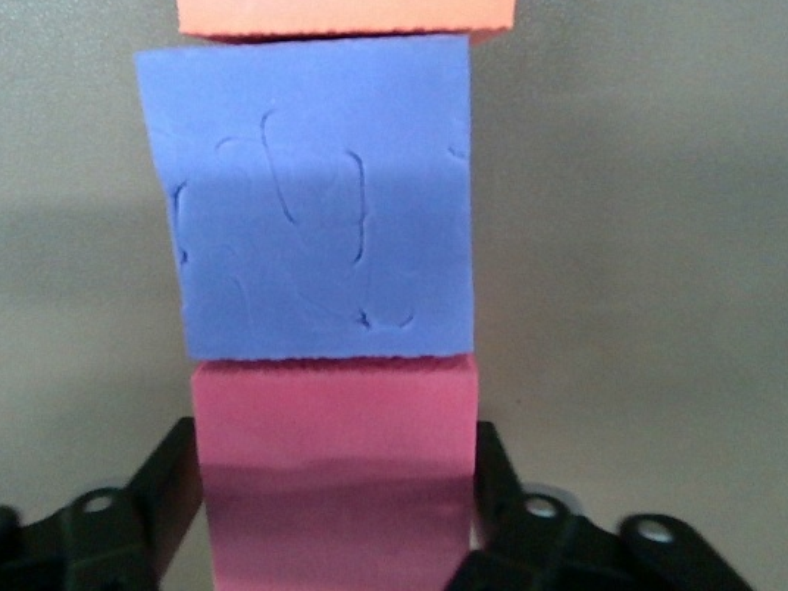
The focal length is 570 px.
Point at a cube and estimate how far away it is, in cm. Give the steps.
Position in the image: (313, 158)
Opposite edges: (302, 43), (314, 356)
Span in pixels = sqrt((314 - 302)**2 + (356 - 43)**2) = 313 px
Physical span ~ 6.3 cm
Distance from the camera = focal length * physical span / span in pixels = 570 * 6.3 / 313 = 11.5 cm
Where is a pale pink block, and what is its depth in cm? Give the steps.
Position in the image: (340, 462)
Opposite edges: (204, 479), (473, 472)
Span in pixels = sqrt((473 - 204)**2 + (479 - 472)**2) = 269 px
Physical span ~ 6.2 cm
Distance from the camera = focal length * physical span / span in pixels = 570 * 6.2 / 269 = 13.1 cm
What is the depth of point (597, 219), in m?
0.166
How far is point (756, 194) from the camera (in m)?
0.163
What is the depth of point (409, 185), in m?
0.110
